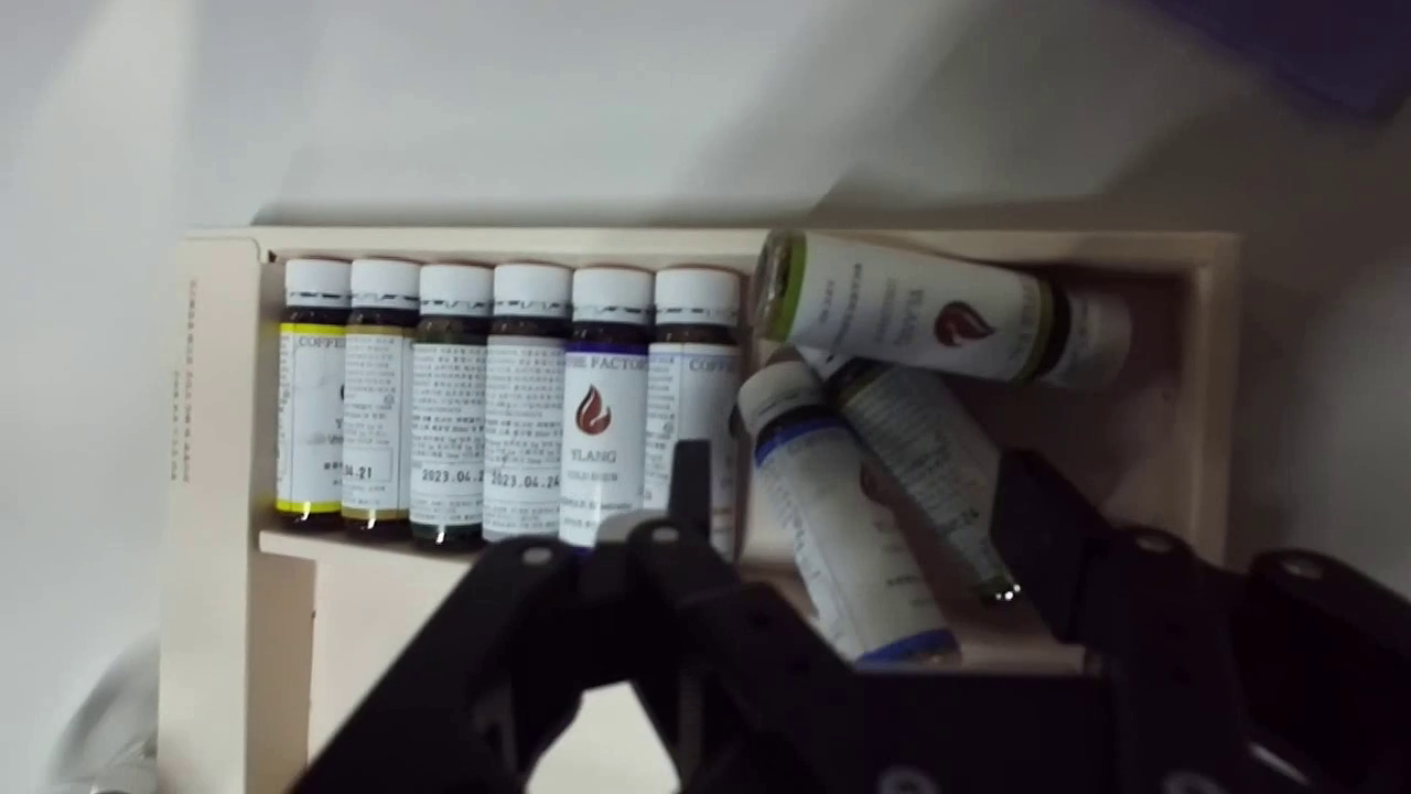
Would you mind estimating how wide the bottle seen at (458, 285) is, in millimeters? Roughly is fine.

I'd estimate 20mm.

